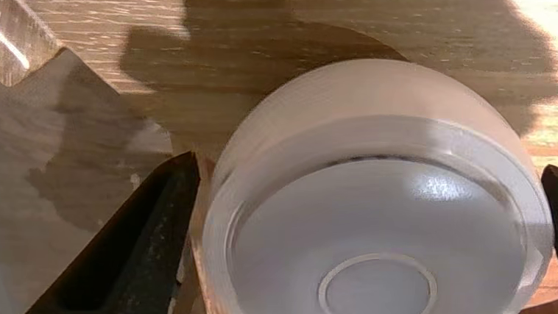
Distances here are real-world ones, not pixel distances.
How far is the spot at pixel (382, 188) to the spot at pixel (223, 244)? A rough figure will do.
about 4 centimeters
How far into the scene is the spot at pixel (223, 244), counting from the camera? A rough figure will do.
about 11 centimeters
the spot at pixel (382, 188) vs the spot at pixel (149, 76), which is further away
the spot at pixel (149, 76)
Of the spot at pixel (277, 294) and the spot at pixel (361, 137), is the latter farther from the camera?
nope
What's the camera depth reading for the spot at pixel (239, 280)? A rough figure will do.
about 11 centimeters
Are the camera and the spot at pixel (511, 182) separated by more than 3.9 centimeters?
yep
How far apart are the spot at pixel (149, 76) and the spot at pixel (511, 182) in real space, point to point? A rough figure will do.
about 11 centimeters
